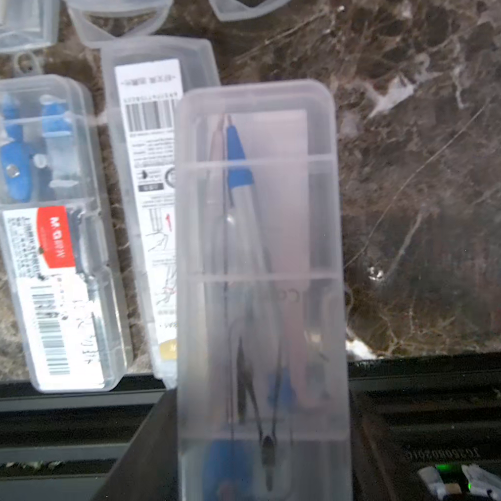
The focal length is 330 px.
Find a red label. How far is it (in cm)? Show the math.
Location: (51, 217)
Edges: (49, 207), (59, 267)
Span in pixels = sqrt((59 - 49)^2 + (267 - 207)^2) = 61 px
True span ≈ 2.3 cm
Depth = focal length * true span / span in pixels = 330 * 2.3 / 61 = 12.4 cm
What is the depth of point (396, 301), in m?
0.151
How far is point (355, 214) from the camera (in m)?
0.145
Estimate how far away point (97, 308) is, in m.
0.141
